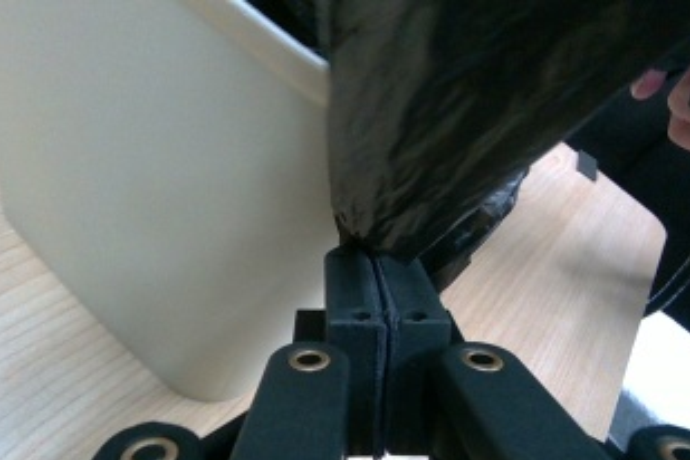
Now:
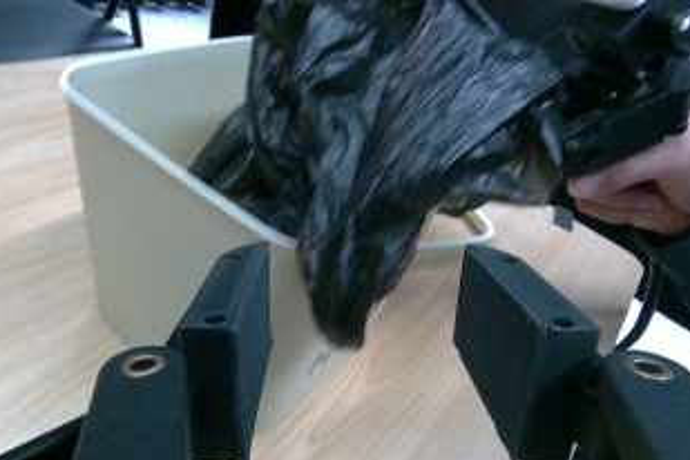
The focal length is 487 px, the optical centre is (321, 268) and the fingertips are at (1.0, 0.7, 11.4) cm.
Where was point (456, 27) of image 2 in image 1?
out of view
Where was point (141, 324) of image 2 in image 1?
[64, 228]
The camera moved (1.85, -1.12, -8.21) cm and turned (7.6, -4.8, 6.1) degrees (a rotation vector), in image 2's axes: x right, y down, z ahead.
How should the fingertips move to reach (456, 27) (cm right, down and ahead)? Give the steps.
In image 1: out of view, so can't triangulate
Depth by eye ≈ 17.5 cm
Right of the camera = (x - centre x) × depth / focal length = (456 - 321) × 17.5 / 487 = 4.9 cm
Down from the camera = (y - centre y) × depth / focal length = (27 - 268) × 17.5 / 487 = -8.7 cm
From the fingertips = (right, down, depth) - fingertips = (4.9, -8.7, 17.5) - (1.0, 0.7, 11.4) = (3.9, -9.4, 6.1) cm
Is that point where the fingertips would close? no
